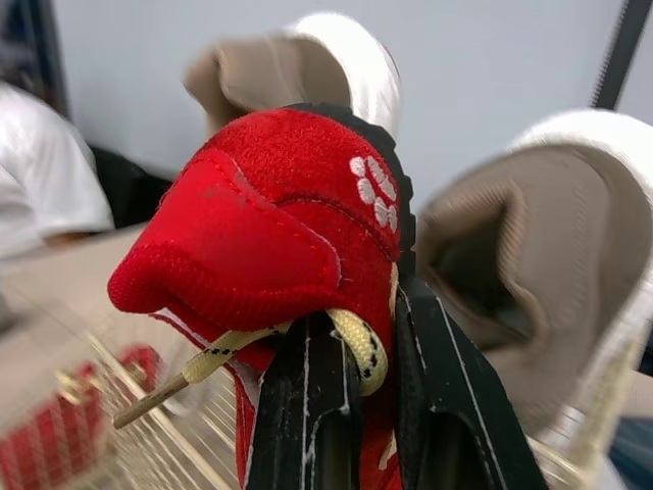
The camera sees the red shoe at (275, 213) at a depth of 7 centimetres.
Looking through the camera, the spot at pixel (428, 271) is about 16 centimetres away.
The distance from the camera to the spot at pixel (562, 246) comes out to 12 centimetres.
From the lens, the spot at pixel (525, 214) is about 12 centimetres away.
